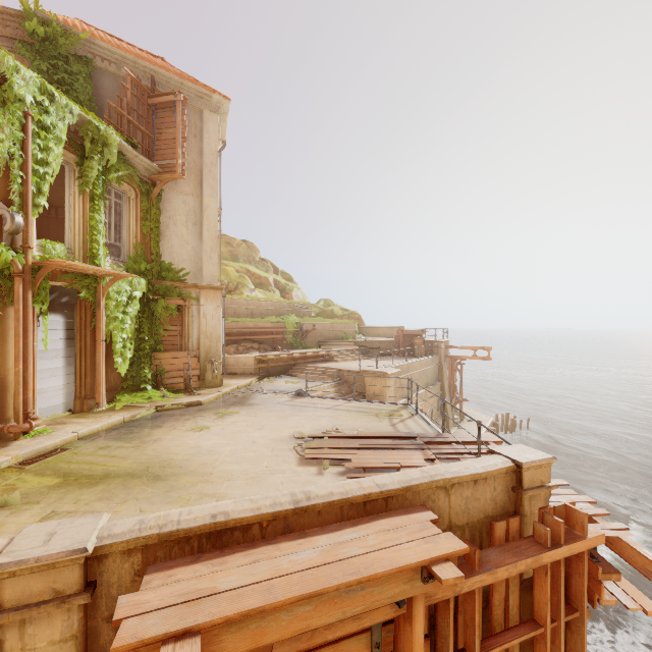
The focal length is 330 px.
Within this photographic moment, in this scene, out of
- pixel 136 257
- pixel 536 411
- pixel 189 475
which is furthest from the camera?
pixel 536 411

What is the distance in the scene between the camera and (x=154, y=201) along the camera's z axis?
42.7 ft

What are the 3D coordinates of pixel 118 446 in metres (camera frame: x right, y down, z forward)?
(-4.99, 2.90, 7.84)

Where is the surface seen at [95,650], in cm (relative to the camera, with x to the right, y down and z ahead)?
(-189, 266, 267)

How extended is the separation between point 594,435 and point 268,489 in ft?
126

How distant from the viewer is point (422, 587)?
9.59ft

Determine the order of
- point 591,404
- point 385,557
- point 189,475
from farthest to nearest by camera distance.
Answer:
point 591,404
point 189,475
point 385,557

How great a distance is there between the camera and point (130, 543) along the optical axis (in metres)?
2.73

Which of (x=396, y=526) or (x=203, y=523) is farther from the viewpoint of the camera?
(x=396, y=526)

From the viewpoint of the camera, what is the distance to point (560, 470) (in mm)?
24109

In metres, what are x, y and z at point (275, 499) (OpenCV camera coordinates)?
(-0.51, 1.75, 3.29)

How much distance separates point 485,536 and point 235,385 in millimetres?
12201

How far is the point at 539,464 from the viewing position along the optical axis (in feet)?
13.7

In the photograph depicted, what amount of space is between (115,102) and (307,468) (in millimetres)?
13618

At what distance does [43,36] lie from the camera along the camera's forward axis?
422 inches

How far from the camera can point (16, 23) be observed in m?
10.7

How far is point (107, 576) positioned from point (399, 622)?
2.74 meters

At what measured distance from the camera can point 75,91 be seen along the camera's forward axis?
11406 millimetres

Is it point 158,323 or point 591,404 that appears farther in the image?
point 591,404

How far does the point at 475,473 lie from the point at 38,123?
12431 millimetres

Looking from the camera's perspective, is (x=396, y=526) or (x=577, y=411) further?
(x=577, y=411)

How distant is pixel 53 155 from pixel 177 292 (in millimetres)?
5847

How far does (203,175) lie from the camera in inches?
566
